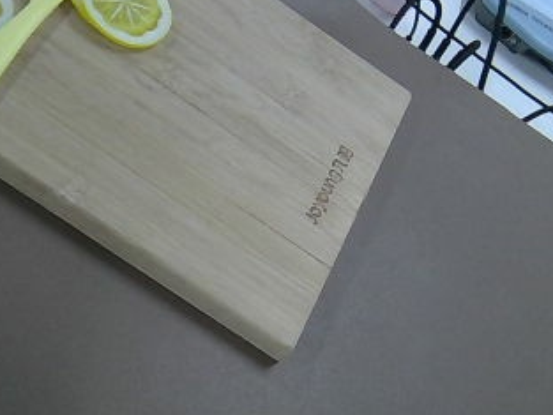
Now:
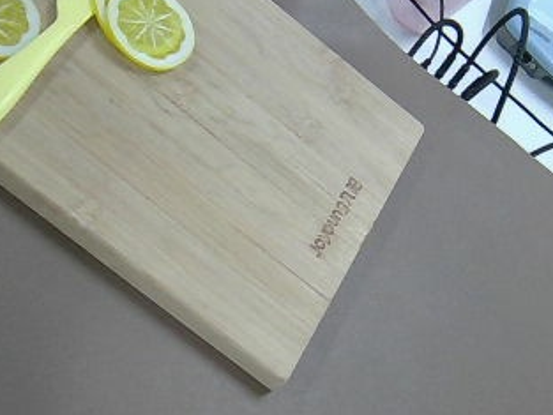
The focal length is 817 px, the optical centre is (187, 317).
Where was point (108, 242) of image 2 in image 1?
[98, 219]
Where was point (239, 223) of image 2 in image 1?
[231, 194]
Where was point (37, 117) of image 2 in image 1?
[17, 98]
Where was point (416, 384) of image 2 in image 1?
[425, 348]
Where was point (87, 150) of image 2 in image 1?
[70, 129]
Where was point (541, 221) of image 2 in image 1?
[537, 182]
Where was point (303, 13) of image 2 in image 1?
out of view
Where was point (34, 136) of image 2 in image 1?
[15, 117]
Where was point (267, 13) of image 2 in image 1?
out of view
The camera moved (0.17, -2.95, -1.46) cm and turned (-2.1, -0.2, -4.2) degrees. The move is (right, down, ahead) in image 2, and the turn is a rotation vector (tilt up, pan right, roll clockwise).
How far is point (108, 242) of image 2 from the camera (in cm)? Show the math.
Match in image 1: (98, 219)
Lens distortion: small
With the camera's turn undone = (98, 219) rotated by (2.1, 0.2, 4.2) degrees = (109, 182)
Disparity in y = 182 - 242 = -60 px
Pixels from centre = 182 - 317 = -135 px
Depth = (focal length × move down - pixels from centre × move ahead) / disparity = (817 × (-2.95) - (-135) × (-1.46)) / (-60) = (-2410.15 - 197.1) / (-60) = -2607.25 / (-60) = 43.5 cm
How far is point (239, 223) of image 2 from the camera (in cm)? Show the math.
Match in image 1: (231, 194)
Lens distortion: small
With the camera's turn undone = (231, 194) rotated by (2.1, 0.2, 4.2) degrees = (244, 167)
Disparity in y = 167 - 223 = -56 px
Pixels from centre = 167 - 317 = -150 px
Depth = (focal length × move down - pixels from centre × move ahead) / disparity = (817 × (-2.95) - (-150) × (-1.46)) / (-56) = (-2410.15 - 219) / (-56) = -2629.15 / (-56) = 46.9 cm
